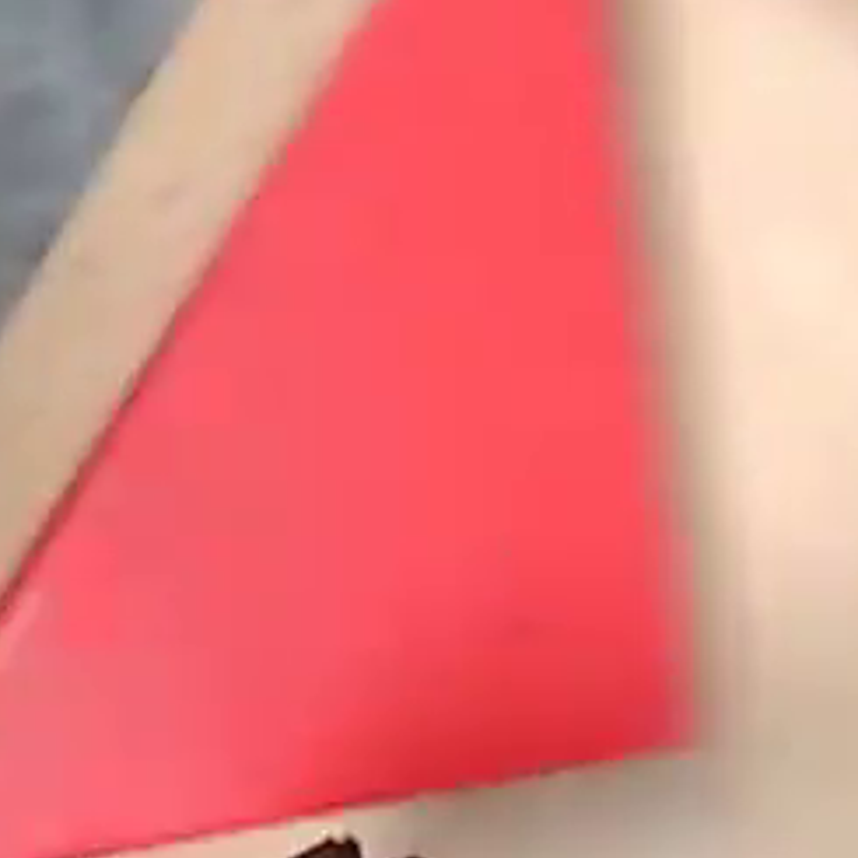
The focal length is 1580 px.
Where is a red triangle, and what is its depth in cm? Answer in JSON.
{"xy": [358, 558], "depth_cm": 11.7}
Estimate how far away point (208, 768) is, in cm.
12.1
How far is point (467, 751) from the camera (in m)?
0.120
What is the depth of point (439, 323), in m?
0.112
